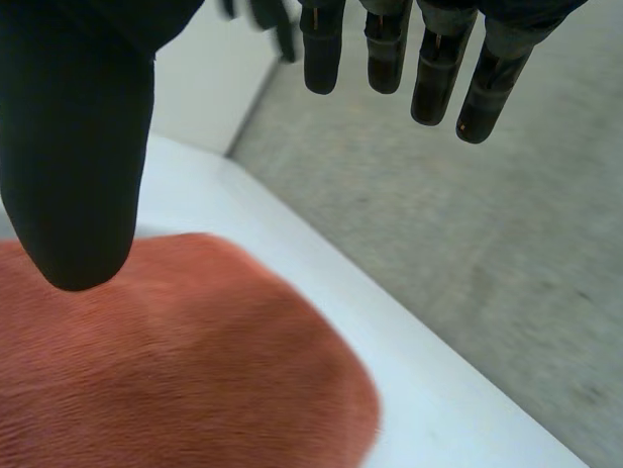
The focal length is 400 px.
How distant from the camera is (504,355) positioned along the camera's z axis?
55.8 centimetres

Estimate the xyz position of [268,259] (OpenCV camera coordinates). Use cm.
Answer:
(-5.9, 3.4, 53.8)

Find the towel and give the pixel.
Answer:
(159,366)

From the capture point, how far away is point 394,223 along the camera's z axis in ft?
2.208

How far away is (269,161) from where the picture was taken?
85.1cm

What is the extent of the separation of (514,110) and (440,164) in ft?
0.416

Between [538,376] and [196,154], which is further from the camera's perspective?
[196,154]

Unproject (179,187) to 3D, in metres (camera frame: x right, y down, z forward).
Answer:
(-0.192, -0.068, 0.575)

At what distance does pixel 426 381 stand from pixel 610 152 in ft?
1.234

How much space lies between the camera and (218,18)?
2.370 feet

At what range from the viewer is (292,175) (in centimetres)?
81.0

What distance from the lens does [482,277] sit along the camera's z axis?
1.921 feet

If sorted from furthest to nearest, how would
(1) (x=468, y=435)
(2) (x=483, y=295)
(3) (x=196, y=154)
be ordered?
1. (3) (x=196, y=154)
2. (2) (x=483, y=295)
3. (1) (x=468, y=435)

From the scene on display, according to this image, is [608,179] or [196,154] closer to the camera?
[608,179]

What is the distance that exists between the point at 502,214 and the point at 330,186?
30.5 cm

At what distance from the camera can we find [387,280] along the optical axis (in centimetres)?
67.0

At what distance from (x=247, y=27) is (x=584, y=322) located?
746 mm

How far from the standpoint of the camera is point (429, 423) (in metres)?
0.408
